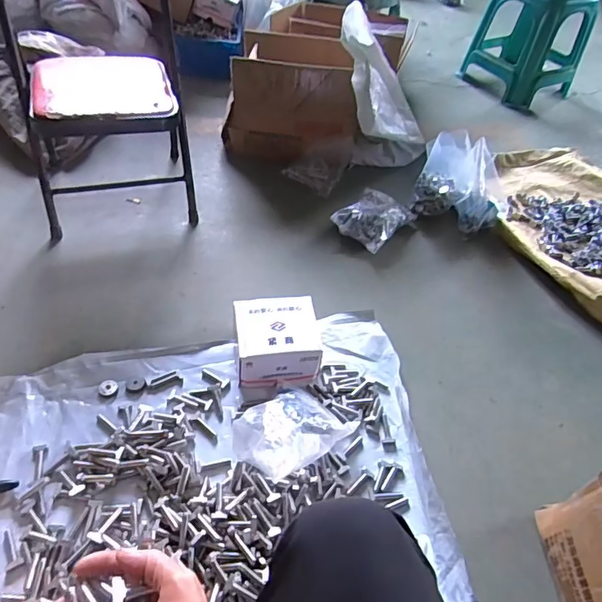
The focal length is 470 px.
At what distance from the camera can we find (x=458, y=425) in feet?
2.775

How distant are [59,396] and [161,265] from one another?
0.358 m

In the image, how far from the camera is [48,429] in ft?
2.475

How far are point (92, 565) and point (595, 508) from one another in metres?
0.593

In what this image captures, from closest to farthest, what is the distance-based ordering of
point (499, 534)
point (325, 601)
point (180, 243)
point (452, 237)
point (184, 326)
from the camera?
point (325, 601), point (499, 534), point (184, 326), point (180, 243), point (452, 237)

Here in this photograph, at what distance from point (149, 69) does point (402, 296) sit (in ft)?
2.550

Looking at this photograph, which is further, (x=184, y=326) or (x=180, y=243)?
(x=180, y=243)

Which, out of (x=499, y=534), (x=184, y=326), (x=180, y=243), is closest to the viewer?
(x=499, y=534)

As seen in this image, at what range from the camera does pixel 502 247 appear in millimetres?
1217

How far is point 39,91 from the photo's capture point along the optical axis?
95.9 cm

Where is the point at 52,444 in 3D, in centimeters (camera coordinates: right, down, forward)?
(-39.1, 22.5, 74.0)

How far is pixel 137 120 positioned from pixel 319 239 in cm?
47.9

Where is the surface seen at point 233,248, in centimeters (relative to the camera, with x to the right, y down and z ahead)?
(-16.0, -12.4, 110.9)

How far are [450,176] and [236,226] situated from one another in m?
0.573

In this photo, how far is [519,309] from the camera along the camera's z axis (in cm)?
103.2

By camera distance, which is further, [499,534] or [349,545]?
[499,534]

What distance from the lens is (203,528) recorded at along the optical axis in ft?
2.117

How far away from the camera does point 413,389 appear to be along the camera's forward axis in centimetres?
87.2

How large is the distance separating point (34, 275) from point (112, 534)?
575 mm

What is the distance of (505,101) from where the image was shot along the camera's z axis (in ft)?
5.877

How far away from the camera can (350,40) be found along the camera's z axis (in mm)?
1137

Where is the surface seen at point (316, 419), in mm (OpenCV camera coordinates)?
(23, 174, 689)

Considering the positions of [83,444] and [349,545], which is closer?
[349,545]
